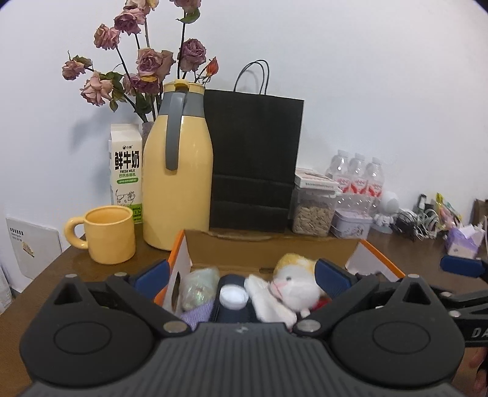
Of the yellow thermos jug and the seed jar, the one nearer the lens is the yellow thermos jug.
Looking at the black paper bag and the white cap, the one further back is the black paper bag.
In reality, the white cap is 1.2 in wide.
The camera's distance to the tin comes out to 21.5 in.
